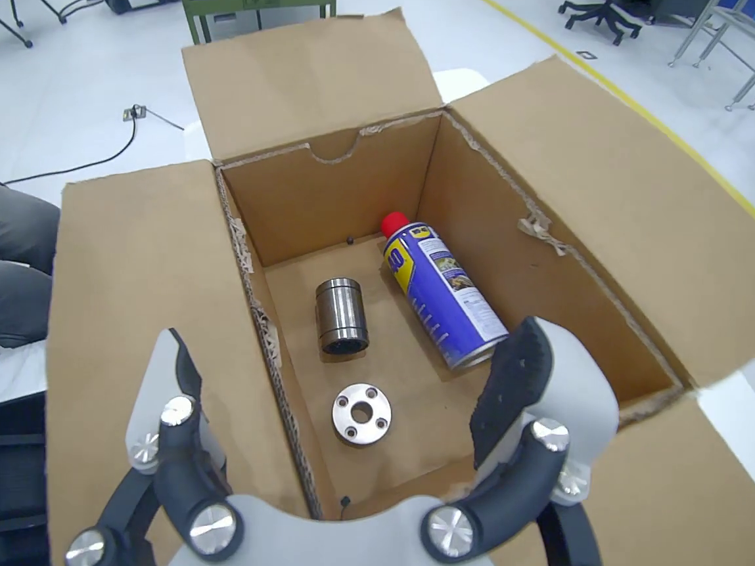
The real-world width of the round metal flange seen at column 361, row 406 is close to 59 millimeters.
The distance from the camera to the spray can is 288 millimeters.
